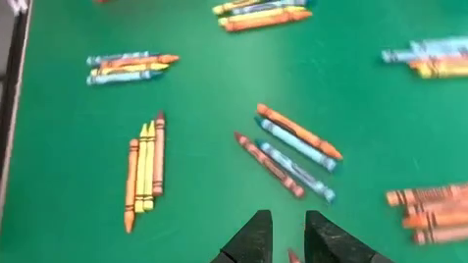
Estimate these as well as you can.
Against the blue-tipped paper-wrapped crayon seen at (x=143, y=75), is the light blue crayon seen at (x=325, y=161) positioned right or left in this shot?
=> Right
What's the vertical direction in the image for the gripper to approach the blue-tipped paper-wrapped crayon seen at (x=143, y=75)?
=> Up
If the robot picked up the orange crayon seen at (x=286, y=123) and carried it over to the blue-tipped paper-wrapped crayon seen at (x=143, y=75), would it move up or down in the image?
=> Up
Compared with the orange crayon seen at (x=286, y=123), which side is the blue-tipped paper-wrapped crayon seen at (x=143, y=75) on in the image, left or right?
=> Left
Which is it in the photo: is the blue-tipped paper-wrapped crayon seen at (x=143, y=75) up or down from the light blue crayon seen at (x=325, y=161)?
=> Up
If the gripper travels 8 inches the way it's pointing, do its fingertips pass the point level with the blue-tipped paper-wrapped crayon seen at (x=143, y=75)? Reply YES or NO.
=> NO
